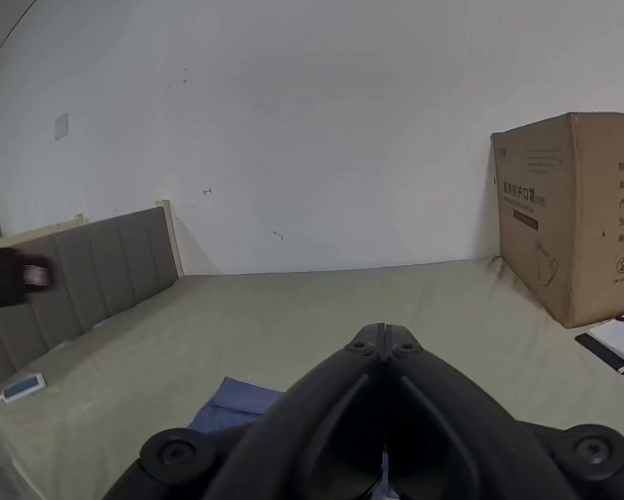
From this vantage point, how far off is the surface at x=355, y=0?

0.95 meters.

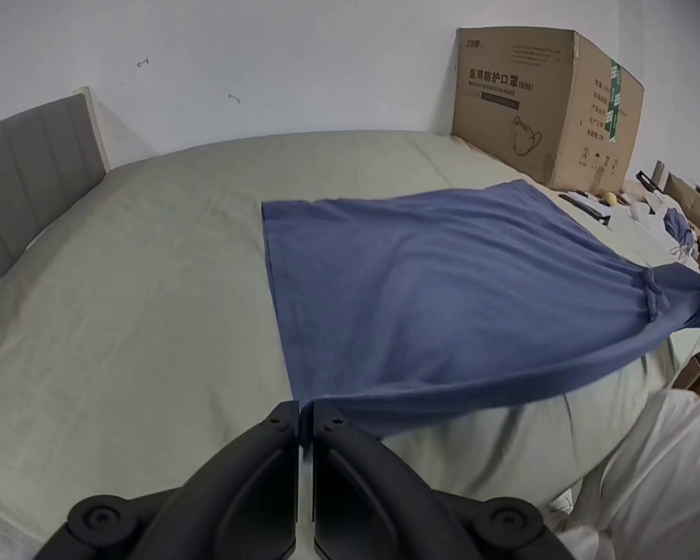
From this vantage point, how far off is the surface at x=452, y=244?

0.41 meters.

